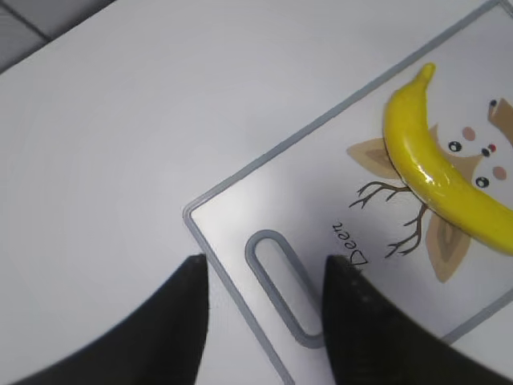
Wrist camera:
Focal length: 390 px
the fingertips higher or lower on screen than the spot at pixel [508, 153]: lower
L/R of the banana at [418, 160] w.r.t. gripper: right
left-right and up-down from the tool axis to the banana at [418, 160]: right by 4.9 inches, down by 1.0 inches
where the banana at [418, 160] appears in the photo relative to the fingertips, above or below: above
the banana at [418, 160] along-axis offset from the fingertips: 8.1 inches
